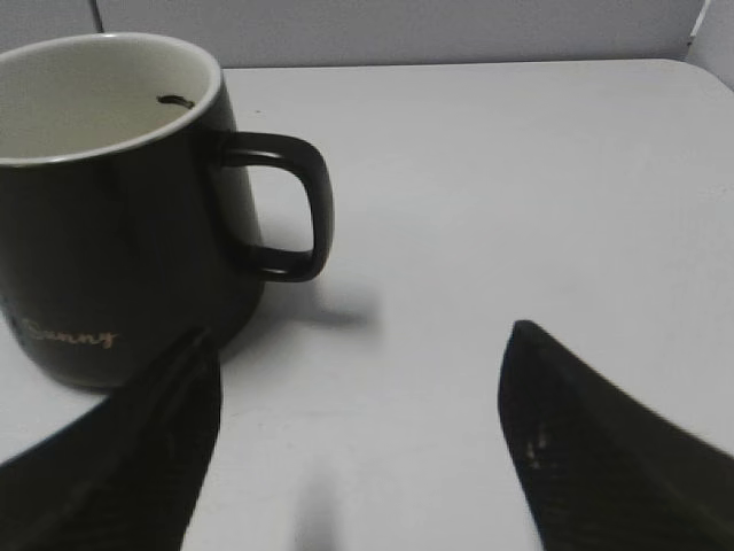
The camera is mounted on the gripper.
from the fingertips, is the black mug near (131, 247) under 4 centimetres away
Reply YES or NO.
NO
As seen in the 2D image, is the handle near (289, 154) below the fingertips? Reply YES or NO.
NO.
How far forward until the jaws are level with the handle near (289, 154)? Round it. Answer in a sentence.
Along where the gripper points, the separation between its tips and the handle near (289, 154) is 6 centimetres.
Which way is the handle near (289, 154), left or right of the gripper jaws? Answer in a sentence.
To line up with the handle near (289, 154), the gripper must shift left.
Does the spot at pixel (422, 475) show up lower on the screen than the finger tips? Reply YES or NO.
YES.
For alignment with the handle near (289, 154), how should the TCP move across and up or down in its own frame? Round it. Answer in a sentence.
In the end effector's frame, pointing the fingers straight at the handle near (289, 154) calls for a shift of 2 centimetres left and 3 centimetres up.
